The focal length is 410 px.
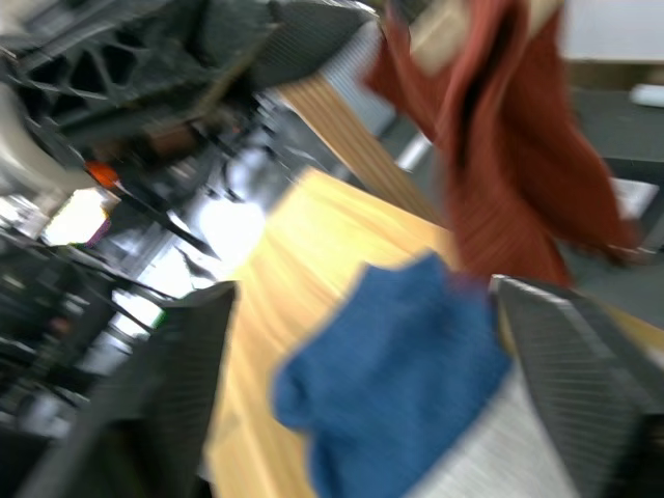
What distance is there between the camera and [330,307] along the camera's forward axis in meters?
0.414

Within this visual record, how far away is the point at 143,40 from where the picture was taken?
0.093 meters

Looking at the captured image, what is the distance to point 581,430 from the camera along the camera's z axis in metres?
0.068

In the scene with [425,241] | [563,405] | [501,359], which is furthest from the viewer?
[425,241]

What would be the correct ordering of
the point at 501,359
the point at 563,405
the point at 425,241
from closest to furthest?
1. the point at 563,405
2. the point at 501,359
3. the point at 425,241

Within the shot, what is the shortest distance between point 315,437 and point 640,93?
1160mm

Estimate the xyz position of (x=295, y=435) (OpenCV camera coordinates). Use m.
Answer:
(-0.032, 0.162, 0.345)

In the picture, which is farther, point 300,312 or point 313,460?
point 300,312

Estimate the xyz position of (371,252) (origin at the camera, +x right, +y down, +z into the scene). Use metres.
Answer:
(0.041, 0.007, 0.423)

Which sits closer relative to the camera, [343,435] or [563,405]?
[563,405]

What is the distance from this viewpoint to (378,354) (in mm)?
325

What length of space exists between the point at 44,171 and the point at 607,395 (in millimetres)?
164

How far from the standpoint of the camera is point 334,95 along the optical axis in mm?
448

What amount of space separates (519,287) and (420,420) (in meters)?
0.205

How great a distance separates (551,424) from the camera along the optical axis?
78mm

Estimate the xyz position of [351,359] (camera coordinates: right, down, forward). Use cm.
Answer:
(1.6, 9.5, 34.0)

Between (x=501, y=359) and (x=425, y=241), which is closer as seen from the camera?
(x=501, y=359)

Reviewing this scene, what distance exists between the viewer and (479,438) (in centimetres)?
24.0

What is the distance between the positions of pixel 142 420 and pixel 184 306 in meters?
0.024

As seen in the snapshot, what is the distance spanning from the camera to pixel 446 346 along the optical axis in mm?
288

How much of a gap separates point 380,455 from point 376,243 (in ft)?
0.702

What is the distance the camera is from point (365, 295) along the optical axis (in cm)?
38.0
